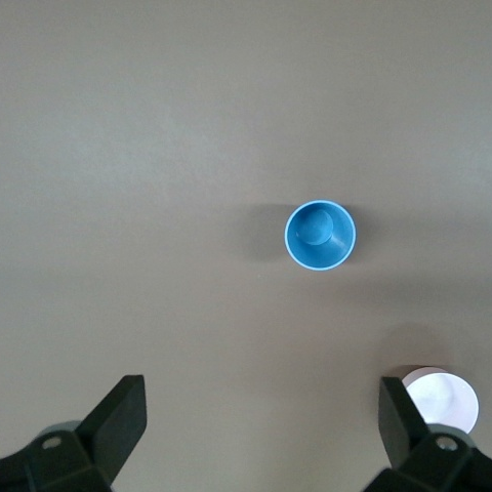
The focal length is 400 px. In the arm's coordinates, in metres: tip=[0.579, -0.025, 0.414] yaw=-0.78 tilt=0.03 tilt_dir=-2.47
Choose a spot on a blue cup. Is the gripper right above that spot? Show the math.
Blue cup: at (321, 231)
Going straight down, the gripper lands at: (281, 257)
Offset right in the image ≈ 0.057 m
Offset up in the image ≈ 0.039 m
Image right, in the arm's axes = (cos(yaw), sin(yaw)) = (cos(-0.78), sin(-0.78)) = (0.711, -0.703)
Image up, in the arm's axes = (-sin(yaw), cos(yaw)) = (0.703, 0.711)
Move = offset right · image right + offset up · image up = 0.057 · (0.711, -0.703) + 0.039 · (0.703, 0.711) = (0.068, -0.012) m
Goal = tip + move = (0.579, -0.025) + (0.068, -0.012) = (0.647, -0.037) m
Length of the move = √(0.068² + (-0.012)²) = 0.069 m
Lined up (within 0.02 m)? 0.069 ≥ 0.02, so no
